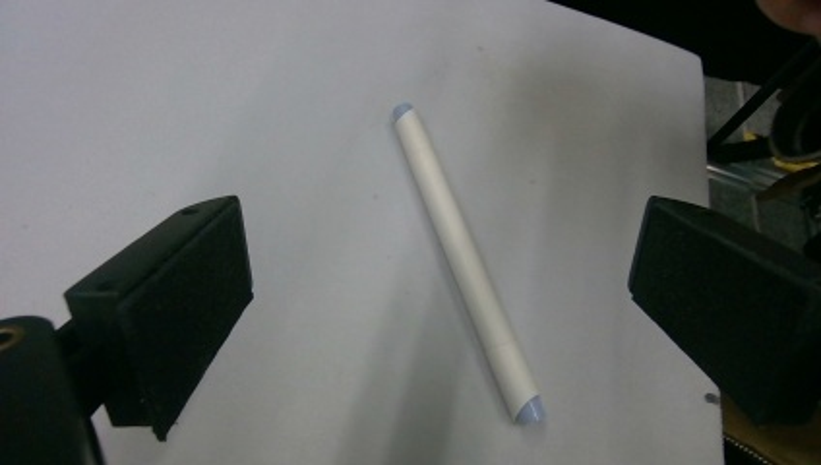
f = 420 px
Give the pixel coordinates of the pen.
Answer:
(465, 262)
